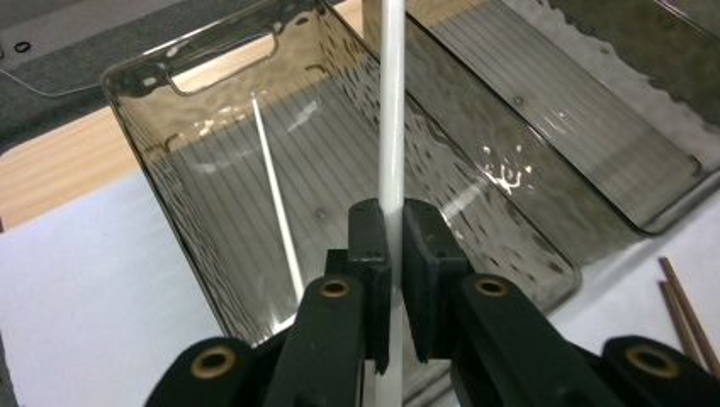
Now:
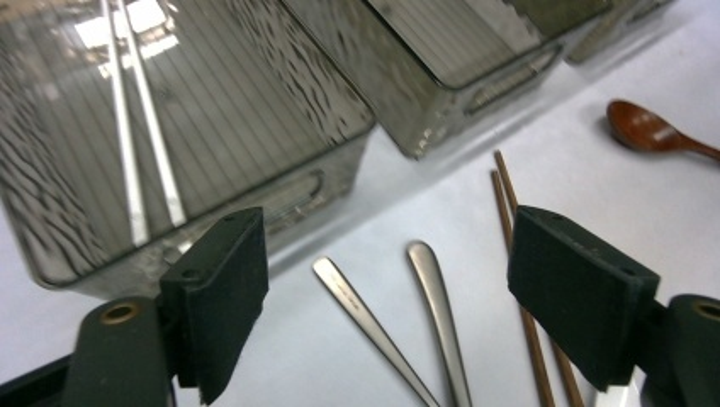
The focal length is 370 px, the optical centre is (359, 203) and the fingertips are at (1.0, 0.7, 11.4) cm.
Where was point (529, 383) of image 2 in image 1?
out of view
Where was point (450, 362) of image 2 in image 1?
out of view
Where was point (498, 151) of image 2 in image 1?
[664, 258]
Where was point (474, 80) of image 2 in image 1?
[661, 211]
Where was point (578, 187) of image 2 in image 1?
out of view
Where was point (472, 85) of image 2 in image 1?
[661, 218]
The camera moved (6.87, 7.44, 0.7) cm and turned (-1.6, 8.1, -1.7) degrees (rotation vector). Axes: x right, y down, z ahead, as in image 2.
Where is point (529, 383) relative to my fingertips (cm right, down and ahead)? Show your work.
Match in image 1: out of view, so can't triangulate
Estimated depth: about 21.6 cm
Right of the camera = (x - centre x) * depth / focal length = (529 - 359) * 21.6 / 370 = 9.9 cm
Down from the camera = (y - centre y) * depth / focal length = (383 - 203) * 21.6 / 370 = 10.5 cm
From the fingertips = (right, down, depth) - fingertips = (9.9, 10.5, 21.6) - (1.0, 0.7, 11.4) = (8.9, 9.8, 10.2) cm
Between the fingers? no
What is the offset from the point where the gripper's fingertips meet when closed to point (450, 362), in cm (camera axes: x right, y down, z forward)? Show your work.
Match in image 1: out of view, so can't triangulate
Estimated depth: about 20.8 cm
Right of the camera = (x - centre x) * depth / focal length = (450 - 359) * 20.8 / 370 = 5.1 cm
Down from the camera = (y - centre y) * depth / focal length = (362 - 203) * 20.8 / 370 = 8.9 cm
From the fingertips = (right, down, depth) - fingertips = (5.1, 8.9, 20.8) - (1.0, 0.7, 11.4) = (4.1, 8.2, 9.4) cm
Between the fingers? no
